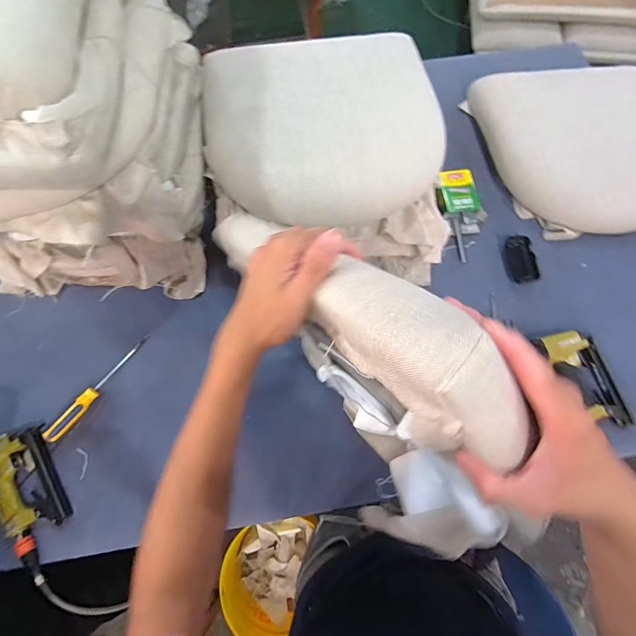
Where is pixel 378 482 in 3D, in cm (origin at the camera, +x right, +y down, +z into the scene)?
(10.4, 28.2, 62.4)

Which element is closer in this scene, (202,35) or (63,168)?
(63,168)

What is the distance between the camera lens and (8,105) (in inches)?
14.84

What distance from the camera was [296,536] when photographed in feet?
3.657

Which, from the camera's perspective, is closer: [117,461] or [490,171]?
[117,461]

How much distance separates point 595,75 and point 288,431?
109.2 centimetres

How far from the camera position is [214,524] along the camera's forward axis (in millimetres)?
324

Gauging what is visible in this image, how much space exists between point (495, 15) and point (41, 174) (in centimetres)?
208.9

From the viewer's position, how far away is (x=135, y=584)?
0.301m

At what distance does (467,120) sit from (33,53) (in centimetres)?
89.0

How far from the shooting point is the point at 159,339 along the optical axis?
0.751 meters

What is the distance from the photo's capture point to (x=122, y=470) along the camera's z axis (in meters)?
0.692

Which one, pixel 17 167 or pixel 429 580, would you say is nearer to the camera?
pixel 17 167

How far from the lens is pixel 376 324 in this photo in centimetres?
22.7

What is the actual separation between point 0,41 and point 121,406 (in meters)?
0.582

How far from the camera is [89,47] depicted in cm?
43.6

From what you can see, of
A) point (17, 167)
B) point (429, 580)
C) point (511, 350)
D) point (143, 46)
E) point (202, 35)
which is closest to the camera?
point (511, 350)

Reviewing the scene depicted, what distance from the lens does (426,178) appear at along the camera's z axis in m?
0.630

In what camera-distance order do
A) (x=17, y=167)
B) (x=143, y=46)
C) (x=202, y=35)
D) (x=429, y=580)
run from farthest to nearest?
(x=202, y=35) → (x=143, y=46) → (x=429, y=580) → (x=17, y=167)

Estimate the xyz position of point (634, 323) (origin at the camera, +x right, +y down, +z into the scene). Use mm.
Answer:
(665, 12, 758)

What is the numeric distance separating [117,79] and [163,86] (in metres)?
0.160

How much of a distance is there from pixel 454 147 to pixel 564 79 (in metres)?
0.270

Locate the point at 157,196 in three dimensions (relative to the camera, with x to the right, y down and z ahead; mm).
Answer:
(-277, -210, 614)
